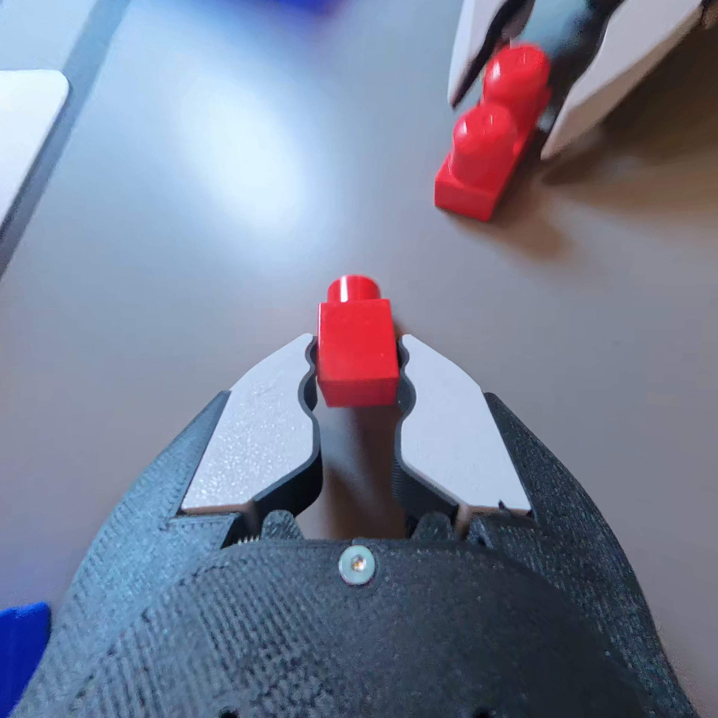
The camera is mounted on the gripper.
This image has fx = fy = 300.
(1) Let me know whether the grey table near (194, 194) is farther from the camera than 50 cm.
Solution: no
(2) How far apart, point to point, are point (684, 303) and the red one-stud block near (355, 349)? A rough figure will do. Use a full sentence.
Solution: The 3D distance between point (684, 303) and the red one-stud block near (355, 349) comes to 15 cm.
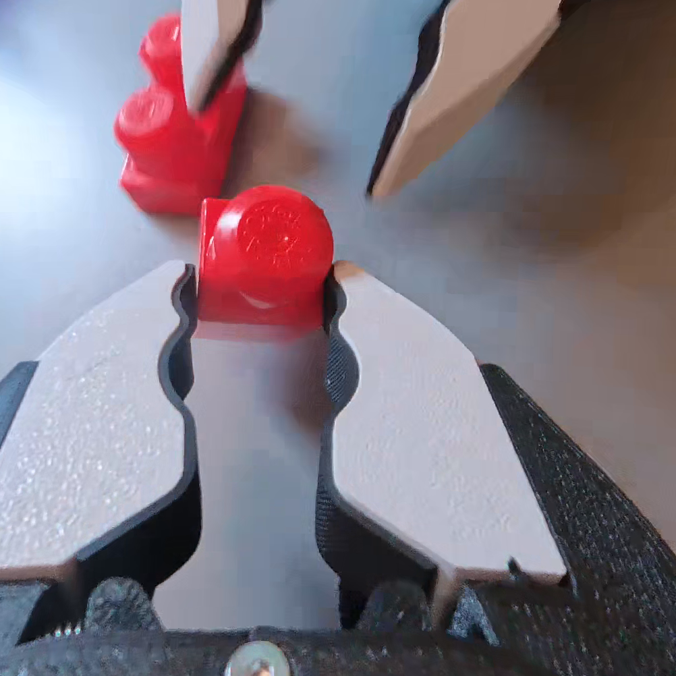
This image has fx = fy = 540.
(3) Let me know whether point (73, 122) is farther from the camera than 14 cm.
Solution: yes
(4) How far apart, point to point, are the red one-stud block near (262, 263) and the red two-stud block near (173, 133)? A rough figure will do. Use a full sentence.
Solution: The 3D distance between the red one-stud block near (262, 263) and the red two-stud block near (173, 133) comes to 8 cm.
